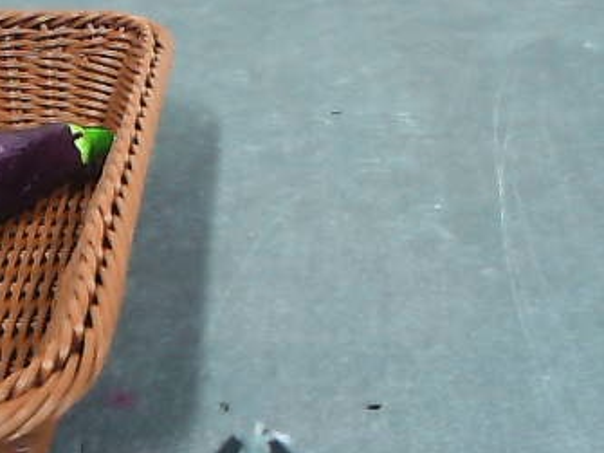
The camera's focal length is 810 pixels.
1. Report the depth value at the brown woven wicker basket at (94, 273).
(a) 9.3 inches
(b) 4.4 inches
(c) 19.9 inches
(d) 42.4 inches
(a) 9.3 inches
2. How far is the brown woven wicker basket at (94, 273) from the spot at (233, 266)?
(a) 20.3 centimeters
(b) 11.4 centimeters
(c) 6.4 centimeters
(b) 11.4 centimeters
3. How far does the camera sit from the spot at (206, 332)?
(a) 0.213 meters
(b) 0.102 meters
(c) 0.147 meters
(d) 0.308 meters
(d) 0.308 meters
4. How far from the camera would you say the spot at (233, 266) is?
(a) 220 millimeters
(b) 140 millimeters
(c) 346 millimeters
(c) 346 millimeters
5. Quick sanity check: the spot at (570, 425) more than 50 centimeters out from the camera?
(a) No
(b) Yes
(a) No
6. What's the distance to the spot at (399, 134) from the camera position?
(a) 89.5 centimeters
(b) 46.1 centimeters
(b) 46.1 centimeters
